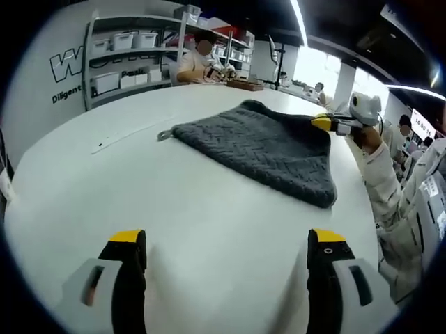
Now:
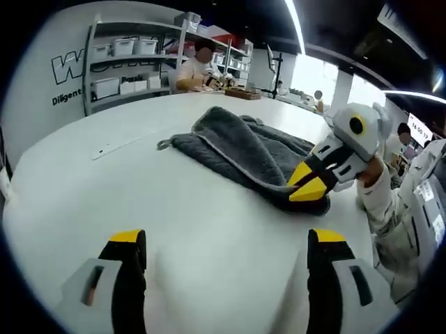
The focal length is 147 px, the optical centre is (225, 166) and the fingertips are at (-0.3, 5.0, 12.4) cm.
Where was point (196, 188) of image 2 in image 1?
[197, 178]
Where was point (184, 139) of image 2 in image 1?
[185, 129]
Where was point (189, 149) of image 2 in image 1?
[190, 139]
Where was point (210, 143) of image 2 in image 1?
[211, 133]
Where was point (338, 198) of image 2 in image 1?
[344, 190]
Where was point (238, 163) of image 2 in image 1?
[241, 153]
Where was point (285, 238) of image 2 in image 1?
[288, 229]
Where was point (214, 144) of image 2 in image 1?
[217, 133]
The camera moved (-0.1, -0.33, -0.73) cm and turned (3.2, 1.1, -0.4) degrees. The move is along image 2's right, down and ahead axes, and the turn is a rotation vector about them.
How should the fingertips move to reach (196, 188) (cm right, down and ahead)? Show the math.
Match in image 1: (197, 178)
Lens distortion: small
Corrected for the turn = (197, 178) rotated by (-3.2, -1.1, 0.4) degrees = (194, 186)
Disparity in x = 194 − 196 = -2 px, too small to triangulate
Depth by eye ≈ 20.9 cm
Right of the camera ≈ -4.3 cm
Down from the camera ≈ 3.1 cm
Offset = (right, down, depth) − fingertips = (-4.3, 3.1, 20.9) − (-0.3, 5.0, 12.4) = (-4.0, -1.9, 8.5) cm
Would the fingertips close on that exact spot? no
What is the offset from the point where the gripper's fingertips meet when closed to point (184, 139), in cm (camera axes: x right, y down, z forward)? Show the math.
Match in image 1: (185, 129)
Lens distortion: small
Corrected for the turn = (185, 129) rotated by (-3.2, -1.1, 0.4) degrees = (183, 137)
Disparity in y = 137 − 139 = -2 px, too small to triangulate
Depth by eye ≈ 30.2 cm
Right of the camera ≈ -8.9 cm
Down from the camera ≈ -5.8 cm
Offset = (right, down, depth) − fingertips = (-8.9, -5.8, 30.2) − (-0.3, 5.0, 12.4) = (-8.6, -10.8, 17.8) cm
Would the fingertips close on that exact spot? no
